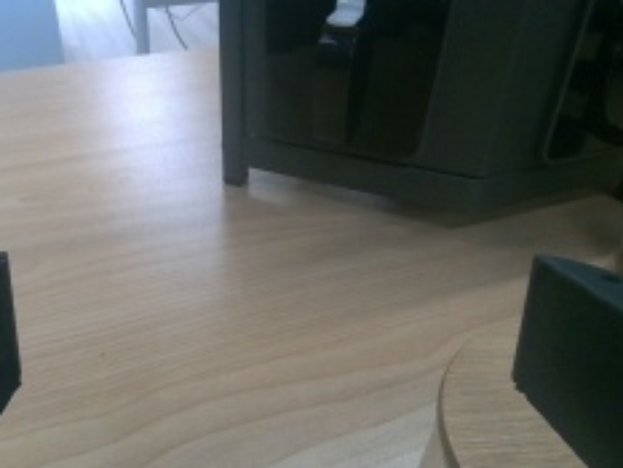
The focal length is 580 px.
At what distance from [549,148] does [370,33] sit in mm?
105

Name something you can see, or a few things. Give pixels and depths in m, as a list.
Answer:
- jar (504, 455): 0.118 m

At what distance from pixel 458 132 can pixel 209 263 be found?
13.3 centimetres

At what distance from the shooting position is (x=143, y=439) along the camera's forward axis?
0.664 ft

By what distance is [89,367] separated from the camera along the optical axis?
8.84 inches

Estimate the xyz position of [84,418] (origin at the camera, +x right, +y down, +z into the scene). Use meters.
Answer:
(-0.085, 0.070, 0.206)

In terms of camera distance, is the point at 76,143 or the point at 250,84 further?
the point at 76,143

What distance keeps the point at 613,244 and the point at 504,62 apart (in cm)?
12.8

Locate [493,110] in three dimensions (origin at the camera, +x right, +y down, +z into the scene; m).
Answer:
(0.079, -0.055, 0.276)

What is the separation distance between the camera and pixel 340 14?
0.837ft

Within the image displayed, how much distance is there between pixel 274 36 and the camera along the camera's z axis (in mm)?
282

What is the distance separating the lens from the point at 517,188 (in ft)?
1.021

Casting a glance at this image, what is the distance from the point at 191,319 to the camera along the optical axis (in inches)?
9.97

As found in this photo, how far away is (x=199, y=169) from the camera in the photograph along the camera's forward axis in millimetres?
355

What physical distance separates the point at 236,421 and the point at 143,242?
0.385 ft

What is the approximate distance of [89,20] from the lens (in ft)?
7.859

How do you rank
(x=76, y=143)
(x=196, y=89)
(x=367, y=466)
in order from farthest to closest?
(x=196, y=89) → (x=76, y=143) → (x=367, y=466)

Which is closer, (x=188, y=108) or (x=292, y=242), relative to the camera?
(x=292, y=242)
